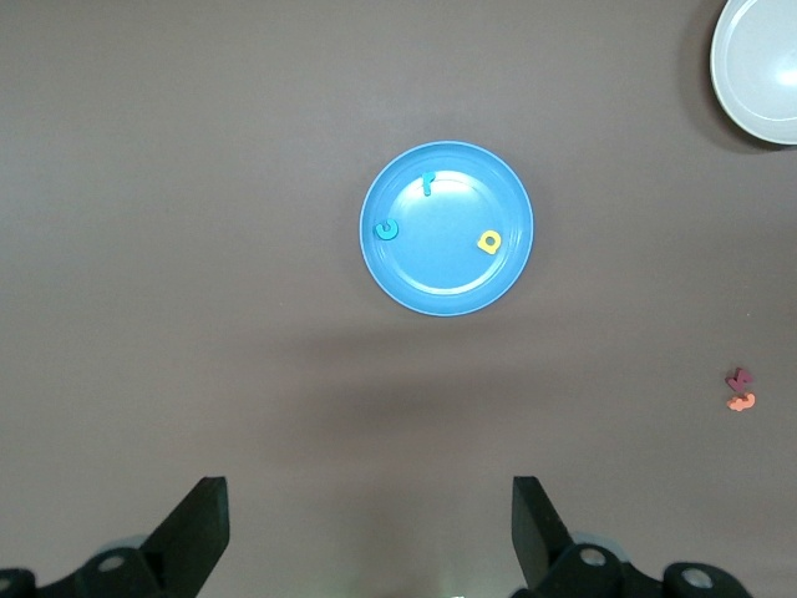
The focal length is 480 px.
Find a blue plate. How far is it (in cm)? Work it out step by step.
Location: (436, 268)
Endpoints: (446, 141), (446, 317)
Span in pixels = 317 - 141 = 176 px
Actual span: about 19.9 cm
Depth = focal length * actual span / span in pixels = 480 * 19.9 / 176 = 54.3 cm
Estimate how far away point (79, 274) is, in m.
0.590
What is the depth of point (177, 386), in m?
0.614
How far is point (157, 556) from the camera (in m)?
0.112
